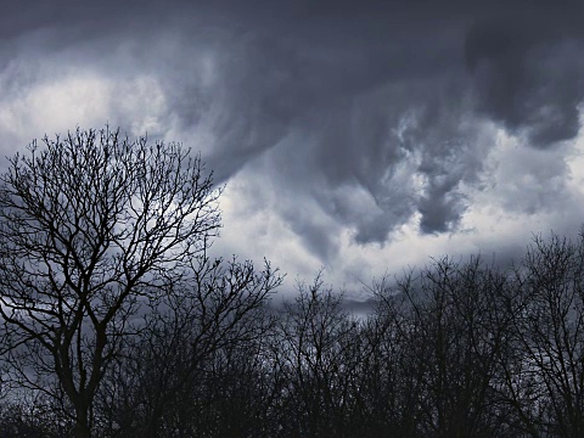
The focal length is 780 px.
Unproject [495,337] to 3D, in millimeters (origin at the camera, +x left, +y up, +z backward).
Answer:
(-7957, -4633, -30317)

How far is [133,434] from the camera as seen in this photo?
64.1ft

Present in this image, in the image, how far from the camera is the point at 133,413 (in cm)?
1950

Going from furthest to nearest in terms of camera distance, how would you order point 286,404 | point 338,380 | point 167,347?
point 338,380 > point 286,404 > point 167,347

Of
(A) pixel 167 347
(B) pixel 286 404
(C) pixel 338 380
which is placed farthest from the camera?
(C) pixel 338 380

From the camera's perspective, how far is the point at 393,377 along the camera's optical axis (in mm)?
29017

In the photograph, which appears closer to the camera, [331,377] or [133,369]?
[133,369]

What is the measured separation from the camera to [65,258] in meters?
20.0

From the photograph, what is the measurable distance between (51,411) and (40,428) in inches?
36.9

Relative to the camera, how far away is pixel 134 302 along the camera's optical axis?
20674mm

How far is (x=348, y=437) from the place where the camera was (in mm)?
27306

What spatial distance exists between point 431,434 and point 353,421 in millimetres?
2865

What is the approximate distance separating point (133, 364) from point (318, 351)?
12.9 metres

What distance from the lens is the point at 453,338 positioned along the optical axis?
95.5ft

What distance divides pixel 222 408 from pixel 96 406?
3473mm

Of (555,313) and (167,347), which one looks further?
(555,313)

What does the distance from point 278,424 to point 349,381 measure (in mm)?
4582

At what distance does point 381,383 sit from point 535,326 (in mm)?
7891

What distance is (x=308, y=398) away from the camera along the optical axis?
1205 inches

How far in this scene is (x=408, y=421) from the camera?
2620 centimetres

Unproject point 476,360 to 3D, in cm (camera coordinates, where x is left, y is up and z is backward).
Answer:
(-690, -531, -2909)

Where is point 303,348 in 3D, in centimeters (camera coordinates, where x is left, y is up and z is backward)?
(-52, -579, -3487)

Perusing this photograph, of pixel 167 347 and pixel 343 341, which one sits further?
pixel 343 341
